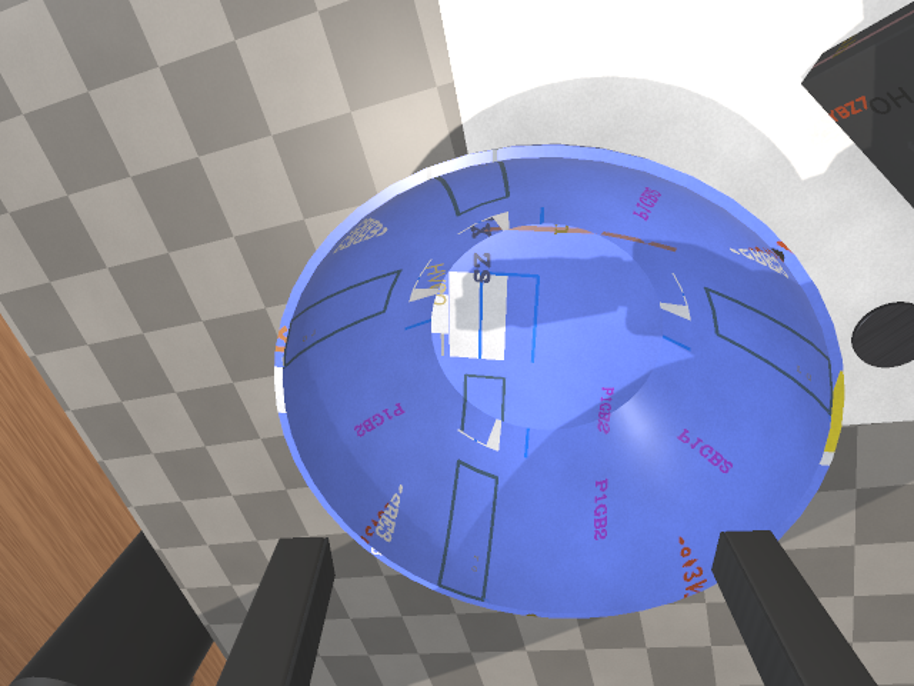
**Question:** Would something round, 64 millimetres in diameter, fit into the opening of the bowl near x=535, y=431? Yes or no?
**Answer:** Yes.

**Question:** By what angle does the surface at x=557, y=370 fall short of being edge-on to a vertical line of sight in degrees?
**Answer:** 90

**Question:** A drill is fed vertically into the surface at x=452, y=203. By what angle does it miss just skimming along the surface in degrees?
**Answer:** 32

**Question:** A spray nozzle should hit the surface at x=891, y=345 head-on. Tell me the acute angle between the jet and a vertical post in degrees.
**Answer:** 0

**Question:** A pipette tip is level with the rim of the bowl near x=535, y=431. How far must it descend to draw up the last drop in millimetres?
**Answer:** 54

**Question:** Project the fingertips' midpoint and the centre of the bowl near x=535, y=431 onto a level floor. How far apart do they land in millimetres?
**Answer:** 6

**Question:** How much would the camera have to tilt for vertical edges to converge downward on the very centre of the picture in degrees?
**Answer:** 29

